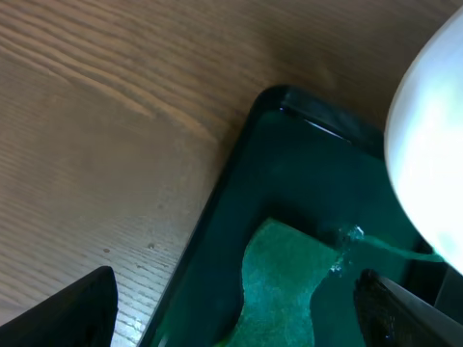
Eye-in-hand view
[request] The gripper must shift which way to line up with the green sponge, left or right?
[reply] right
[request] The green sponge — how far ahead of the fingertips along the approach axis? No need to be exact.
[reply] 4 in
